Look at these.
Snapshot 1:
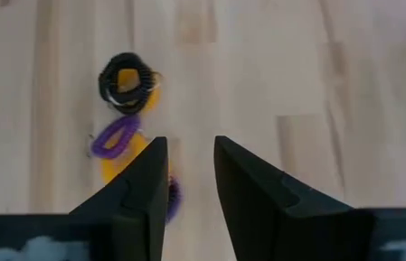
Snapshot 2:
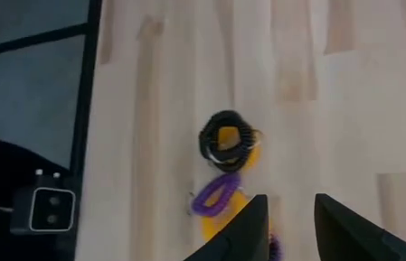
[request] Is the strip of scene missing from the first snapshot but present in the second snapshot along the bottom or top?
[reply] top
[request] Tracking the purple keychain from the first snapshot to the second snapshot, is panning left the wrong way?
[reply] yes
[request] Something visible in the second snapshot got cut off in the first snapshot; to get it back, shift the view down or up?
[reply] up
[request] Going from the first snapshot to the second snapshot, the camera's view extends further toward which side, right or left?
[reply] left
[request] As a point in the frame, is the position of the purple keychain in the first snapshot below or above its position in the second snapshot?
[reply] above
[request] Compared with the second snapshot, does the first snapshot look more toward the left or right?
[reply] right
